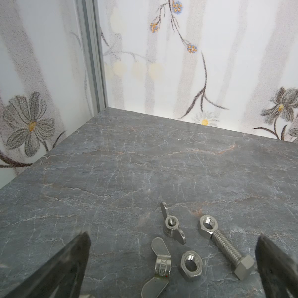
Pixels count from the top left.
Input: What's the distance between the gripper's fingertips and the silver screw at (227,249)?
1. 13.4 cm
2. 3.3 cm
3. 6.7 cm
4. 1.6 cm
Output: 1
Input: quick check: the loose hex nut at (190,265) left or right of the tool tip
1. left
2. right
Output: 2
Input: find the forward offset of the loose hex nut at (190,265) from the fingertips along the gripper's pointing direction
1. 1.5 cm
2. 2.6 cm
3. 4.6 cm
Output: 3
